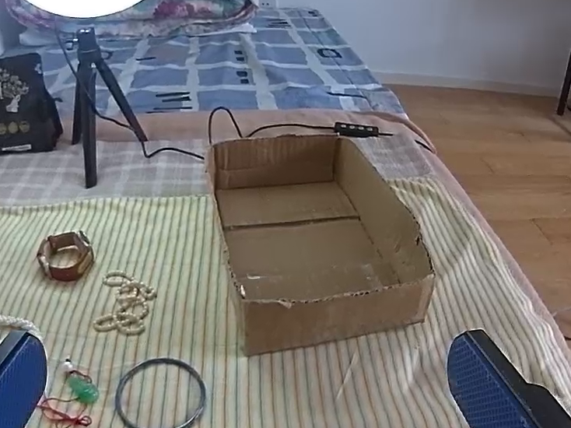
Operator: Would panning the wrist camera slightly left bring the brown watch nearer the image centre?
Robot: Yes.
Operator: Would pulling the brown watch to the right bring it closer to the centre of the photo?
Robot: Yes.
